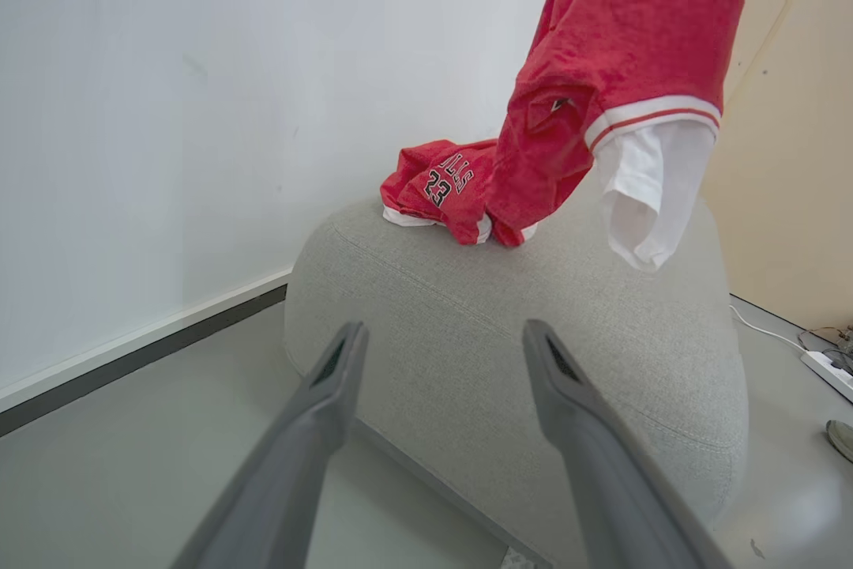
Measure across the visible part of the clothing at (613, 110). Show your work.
Real size ≈ 14.2 cm
Edges: (517, 80), (714, 141)
Apparent size = √((714 − 517)² + (141 − 80)²) = 206 px
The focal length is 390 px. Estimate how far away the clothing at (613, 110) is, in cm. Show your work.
Depth = focal length × real size / apparent size = 390 × 14.2 / 206 = 26.9 cm
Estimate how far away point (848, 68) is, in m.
1.00
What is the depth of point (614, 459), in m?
0.07
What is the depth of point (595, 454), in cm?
6.9
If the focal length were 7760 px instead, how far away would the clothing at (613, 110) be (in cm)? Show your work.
Depth = focal length × real size / apparent size = 7760 × 14.2 / 206 = 534.9 cm
